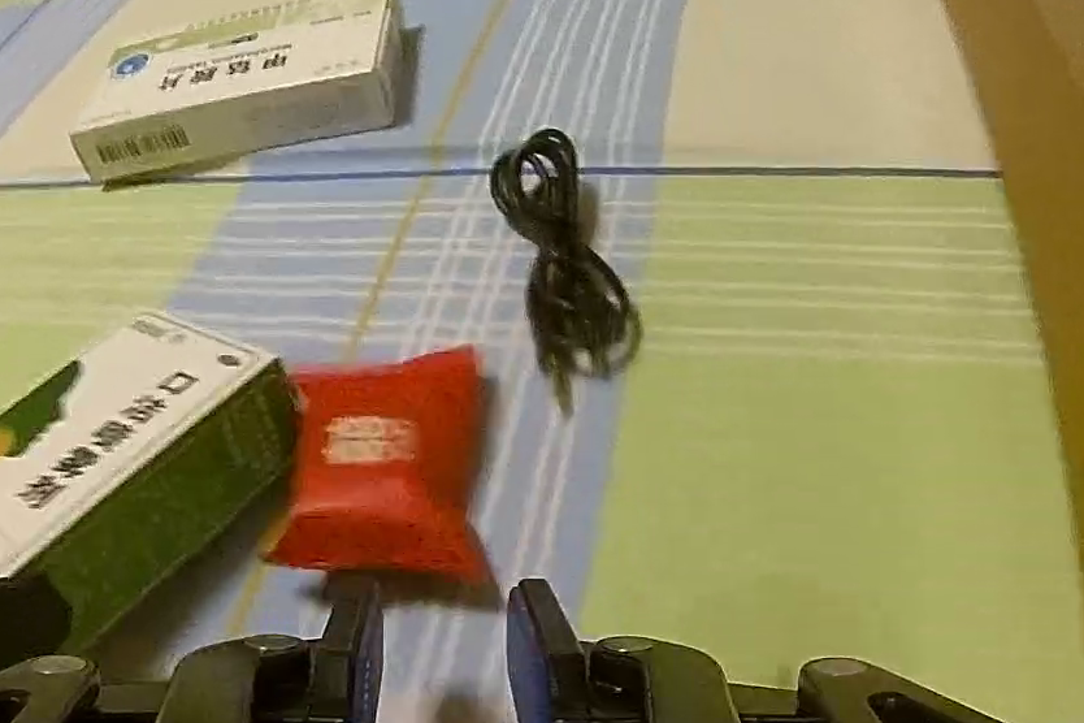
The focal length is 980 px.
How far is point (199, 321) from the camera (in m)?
0.290
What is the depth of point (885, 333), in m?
0.231
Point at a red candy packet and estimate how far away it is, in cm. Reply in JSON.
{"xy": [390, 441], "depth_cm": 21.2}
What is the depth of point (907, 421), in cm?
21.2
